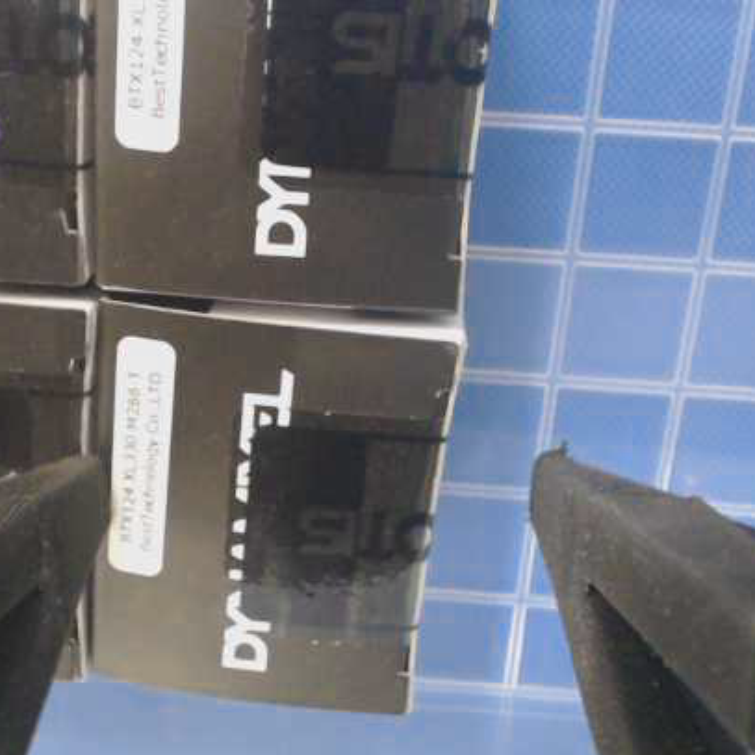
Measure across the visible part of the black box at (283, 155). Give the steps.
True size: about 4.5 cm
Edges: (99, 155), (472, 155)
Size in pixels = 472 - 99 = 373 px
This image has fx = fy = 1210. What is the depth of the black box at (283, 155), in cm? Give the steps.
Depth = focal length * true size / size in pixels = 1210 * 4.5 / 373 = 14.6 cm
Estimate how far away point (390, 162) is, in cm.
14.5
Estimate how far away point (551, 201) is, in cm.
19.8
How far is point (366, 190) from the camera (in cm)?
14.7
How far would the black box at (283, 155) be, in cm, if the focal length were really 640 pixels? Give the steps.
Depth = focal length * true size / size in pixels = 640 * 4.5 / 373 = 7.7 cm
